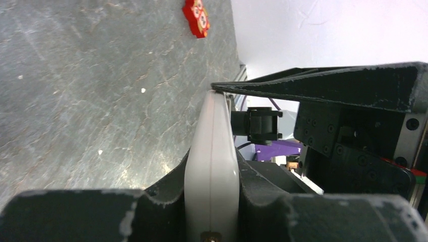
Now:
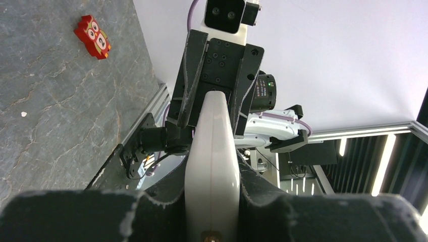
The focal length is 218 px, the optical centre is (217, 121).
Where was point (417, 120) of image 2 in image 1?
out of view
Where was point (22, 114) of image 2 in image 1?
[142, 90]
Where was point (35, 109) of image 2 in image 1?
[150, 86]
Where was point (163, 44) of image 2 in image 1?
[249, 23]
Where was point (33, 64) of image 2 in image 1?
[152, 42]
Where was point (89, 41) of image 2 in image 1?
[194, 19]
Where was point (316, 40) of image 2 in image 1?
out of view
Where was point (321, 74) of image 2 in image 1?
out of view
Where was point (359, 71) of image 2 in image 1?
out of view
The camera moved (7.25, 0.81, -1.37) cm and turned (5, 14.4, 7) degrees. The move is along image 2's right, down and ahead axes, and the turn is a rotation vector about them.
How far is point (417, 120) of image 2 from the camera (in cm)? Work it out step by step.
In image 1: out of view, so can't triangulate
Depth by eye ≈ 83.9 cm
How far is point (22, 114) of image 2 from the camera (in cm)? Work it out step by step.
In image 1: (142, 90)
Lens distortion: small
With the camera's turn undone = (142, 90) rotated by (-5, -14.4, -7) degrees = (72, 121)
Shift in x = 72 - 22 = 50 px
Pixels from centre = 72 - 217 = -145 px
Depth = (focal length * move right - pixels from centre * move ahead) / shift = (218 * 7.25 - (-145) * (-1.37)) / 50 = (1580.5 - 198.65) / 50 = 1381.85 / 50 = 27.6 cm
